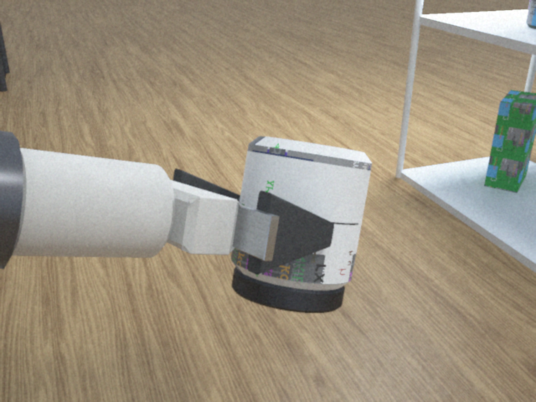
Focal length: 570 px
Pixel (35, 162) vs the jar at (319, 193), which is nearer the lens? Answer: pixel (35, 162)
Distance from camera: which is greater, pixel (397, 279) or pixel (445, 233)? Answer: pixel (445, 233)
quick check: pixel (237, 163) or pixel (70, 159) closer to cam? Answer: pixel (70, 159)
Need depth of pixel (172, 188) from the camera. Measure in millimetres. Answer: 302
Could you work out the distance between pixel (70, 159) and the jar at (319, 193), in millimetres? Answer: 141
